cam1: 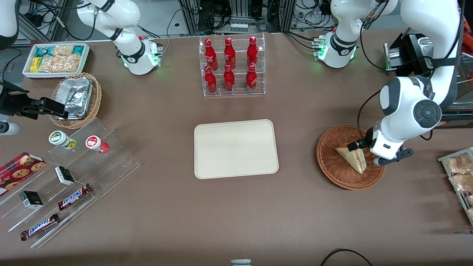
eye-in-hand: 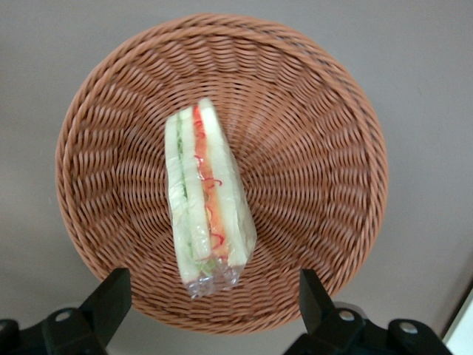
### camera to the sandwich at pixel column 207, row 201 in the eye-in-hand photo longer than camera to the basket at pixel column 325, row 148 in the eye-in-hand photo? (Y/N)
N.

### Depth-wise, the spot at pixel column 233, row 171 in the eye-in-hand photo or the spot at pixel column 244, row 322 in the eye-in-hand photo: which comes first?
The spot at pixel column 233, row 171 in the eye-in-hand photo.

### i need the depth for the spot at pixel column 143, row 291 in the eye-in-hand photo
~292 mm.

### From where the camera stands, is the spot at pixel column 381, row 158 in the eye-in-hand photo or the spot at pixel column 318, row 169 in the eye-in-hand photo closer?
The spot at pixel column 381, row 158 in the eye-in-hand photo.

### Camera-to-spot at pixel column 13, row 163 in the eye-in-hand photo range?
~305 mm.

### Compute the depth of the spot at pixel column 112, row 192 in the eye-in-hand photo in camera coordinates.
~296 mm.

